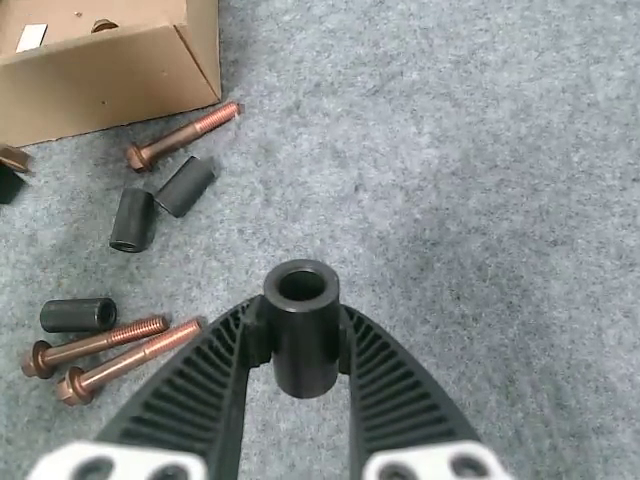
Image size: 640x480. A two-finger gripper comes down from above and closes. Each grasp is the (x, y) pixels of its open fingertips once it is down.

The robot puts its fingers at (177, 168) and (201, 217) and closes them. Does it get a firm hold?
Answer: Yes

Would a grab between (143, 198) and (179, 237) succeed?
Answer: No

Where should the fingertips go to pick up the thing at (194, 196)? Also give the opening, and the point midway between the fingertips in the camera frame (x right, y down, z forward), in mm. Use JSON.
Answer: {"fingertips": [[167, 170], [225, 200]], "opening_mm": 45, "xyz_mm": [-71, -29, 270]}

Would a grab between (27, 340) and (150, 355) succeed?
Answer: No

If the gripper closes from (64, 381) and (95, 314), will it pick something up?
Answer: No

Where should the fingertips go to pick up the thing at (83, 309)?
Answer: [[63, 440], [125, 273]]

